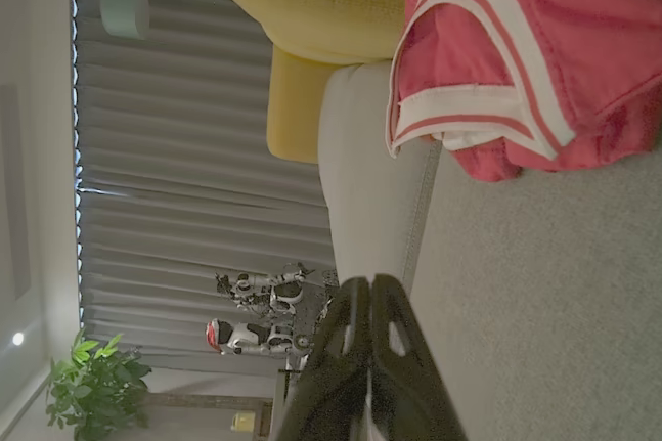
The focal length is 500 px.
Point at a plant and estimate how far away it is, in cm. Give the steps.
Location: (98, 387)
Edges: (57, 425), (136, 358)
Size in pixels = √((136 − 57)² + (425 − 358)²) = 104 px
Actual size ≈ 71.8 cm
Distance = focal length × actual size / size in pixels = 500 × 71.8 / 104 = 345.2 cm
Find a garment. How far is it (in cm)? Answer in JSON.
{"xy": [557, 26], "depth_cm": 15.9}
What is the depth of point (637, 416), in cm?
16.9
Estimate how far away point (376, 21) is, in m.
0.569
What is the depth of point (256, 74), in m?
3.668
